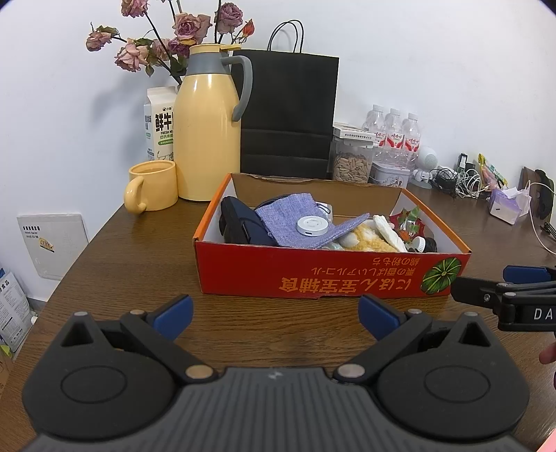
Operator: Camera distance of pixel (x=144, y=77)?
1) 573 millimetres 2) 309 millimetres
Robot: 1
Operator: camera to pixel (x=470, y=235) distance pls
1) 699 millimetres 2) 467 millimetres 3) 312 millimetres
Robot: 2
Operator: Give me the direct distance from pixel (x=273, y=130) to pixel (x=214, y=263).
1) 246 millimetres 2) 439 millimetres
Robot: 2
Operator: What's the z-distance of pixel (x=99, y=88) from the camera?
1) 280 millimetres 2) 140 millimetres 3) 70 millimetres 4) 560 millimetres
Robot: 4
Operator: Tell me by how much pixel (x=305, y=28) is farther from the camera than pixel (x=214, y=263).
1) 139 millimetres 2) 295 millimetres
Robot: 2
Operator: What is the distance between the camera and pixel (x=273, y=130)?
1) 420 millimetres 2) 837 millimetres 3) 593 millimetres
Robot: 3
